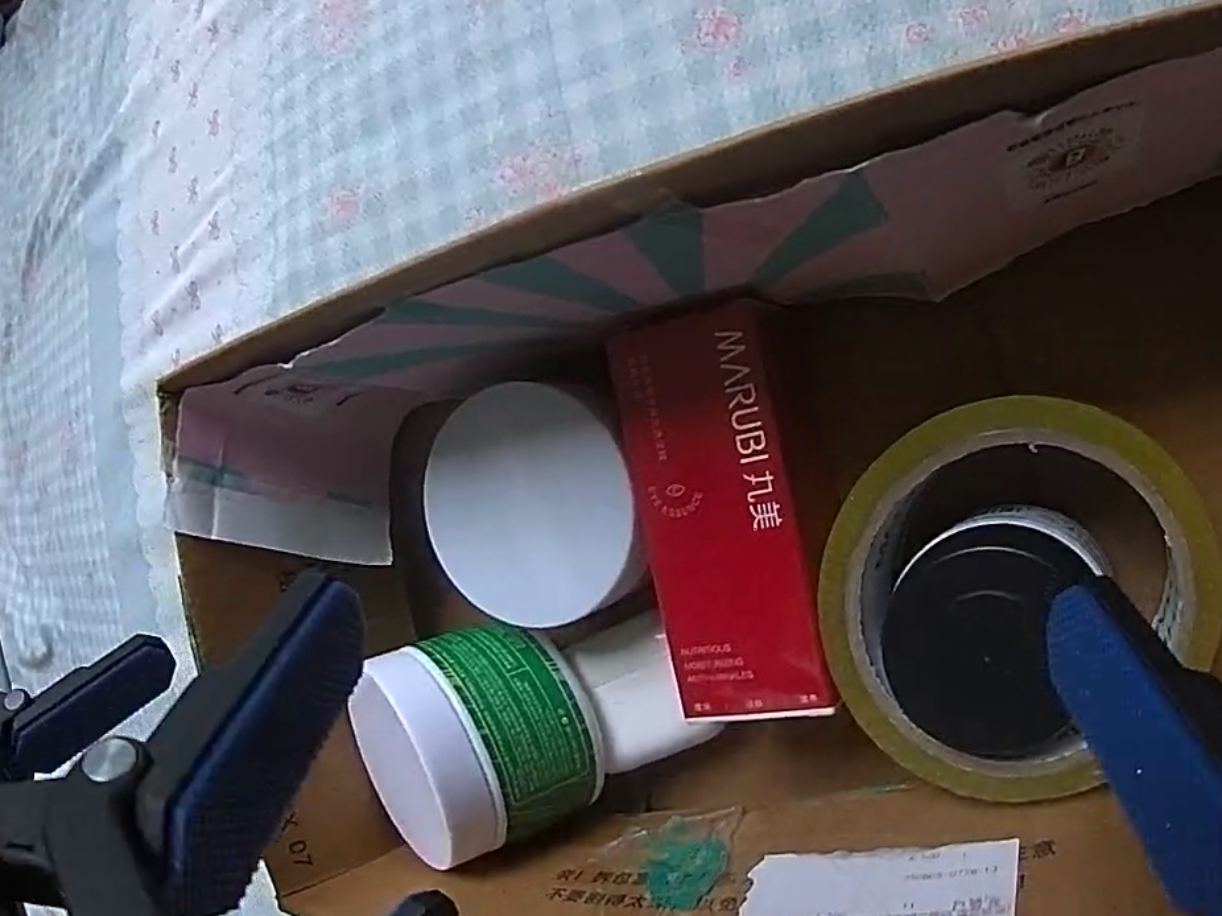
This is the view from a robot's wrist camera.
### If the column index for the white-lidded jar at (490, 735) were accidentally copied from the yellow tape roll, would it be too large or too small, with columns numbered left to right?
too large

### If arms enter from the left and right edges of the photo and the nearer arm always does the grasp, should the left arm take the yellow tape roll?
no

